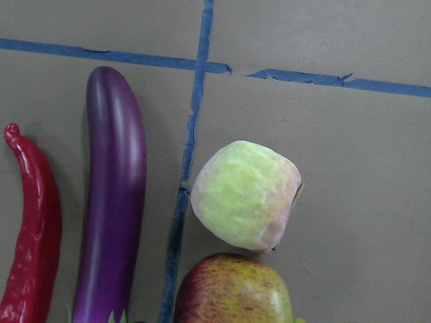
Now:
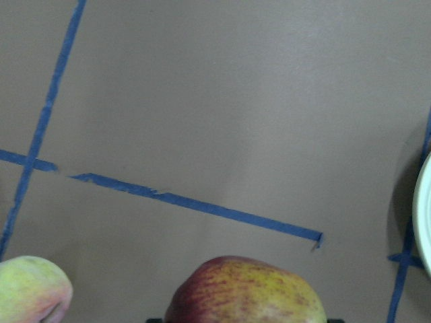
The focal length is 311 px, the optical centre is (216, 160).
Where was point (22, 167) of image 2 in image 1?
[193, 72]
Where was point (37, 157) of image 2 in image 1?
[207, 59]
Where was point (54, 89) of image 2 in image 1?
out of view
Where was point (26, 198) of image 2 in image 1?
[204, 103]
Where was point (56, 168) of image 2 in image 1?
[230, 68]
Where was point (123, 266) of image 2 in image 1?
[327, 162]
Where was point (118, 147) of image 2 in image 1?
[292, 39]
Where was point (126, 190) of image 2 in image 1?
[312, 82]
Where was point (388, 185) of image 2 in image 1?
out of view
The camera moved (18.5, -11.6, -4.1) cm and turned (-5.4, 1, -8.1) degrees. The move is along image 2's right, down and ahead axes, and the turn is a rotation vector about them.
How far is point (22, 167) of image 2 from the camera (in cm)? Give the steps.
Match in image 1: (193, 72)
Lens distortion: small
With the camera's turn undone = (193, 72) rotated by (5.4, -1, 8.1) degrees = (202, 36)
Disparity in x = 202 − 22 = 180 px
Pixels from centre = 202 − 216 = -14 px
Depth = (focal length × move right − pixels from centre × move ahead) / disparity = (311 × 18.5 − (-14) × (-4.1)) / 180 = (5753.5 − 57.4) / 180 = 5696.1 / 180 = 31.6 cm
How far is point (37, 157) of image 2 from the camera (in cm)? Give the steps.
Match in image 1: (207, 59)
Lens distortion: small
With the camera's turn undone = (207, 59) rotated by (5.4, -1, 8.1) degrees = (218, 25)
Disparity in x = 218 − 37 = 181 px
Pixels from centre = 218 − 216 = 2 px
Depth = (focal length × move right − pixels from centre × move ahead) / disparity = (311 × 18.5 − 2 × (-4.1)) / 181 = (5753.5 − (-8.2)) / 181 = 5761.7 / 181 = 31.8 cm
